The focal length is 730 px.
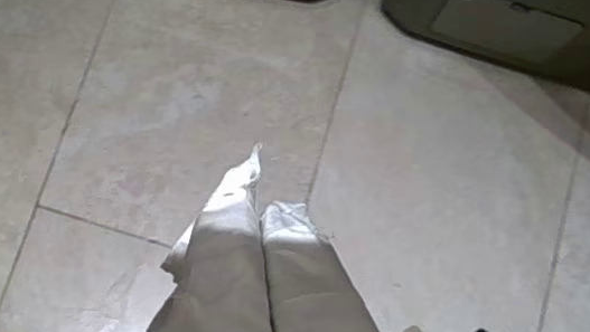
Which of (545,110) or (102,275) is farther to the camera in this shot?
(545,110)

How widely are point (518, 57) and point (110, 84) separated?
22.22 inches

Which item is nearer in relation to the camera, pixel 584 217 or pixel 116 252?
pixel 116 252

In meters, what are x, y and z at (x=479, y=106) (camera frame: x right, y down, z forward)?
(0.253, -0.080, 1.098)

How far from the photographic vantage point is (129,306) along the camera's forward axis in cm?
93.0

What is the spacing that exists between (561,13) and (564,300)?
0.368 metres

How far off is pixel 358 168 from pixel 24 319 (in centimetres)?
49.6

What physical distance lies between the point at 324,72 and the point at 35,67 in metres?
0.408

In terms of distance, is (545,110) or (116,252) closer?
(116,252)

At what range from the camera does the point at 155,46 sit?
105.4 centimetres

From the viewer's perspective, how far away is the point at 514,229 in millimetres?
1046

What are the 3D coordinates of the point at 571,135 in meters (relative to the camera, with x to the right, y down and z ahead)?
(0.380, -0.038, 1.105)

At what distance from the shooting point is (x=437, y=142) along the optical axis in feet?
3.512

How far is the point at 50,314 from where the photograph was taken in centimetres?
91.2

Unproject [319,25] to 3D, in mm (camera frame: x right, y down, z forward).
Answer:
(29, -200, 1102)

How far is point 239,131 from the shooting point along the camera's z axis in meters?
1.032

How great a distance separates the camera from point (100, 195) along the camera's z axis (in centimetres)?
97.3

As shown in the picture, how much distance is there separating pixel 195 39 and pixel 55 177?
28.1cm

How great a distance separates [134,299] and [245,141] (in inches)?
10.43

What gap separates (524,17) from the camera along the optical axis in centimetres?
99.8

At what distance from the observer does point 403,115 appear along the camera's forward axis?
3.532 feet
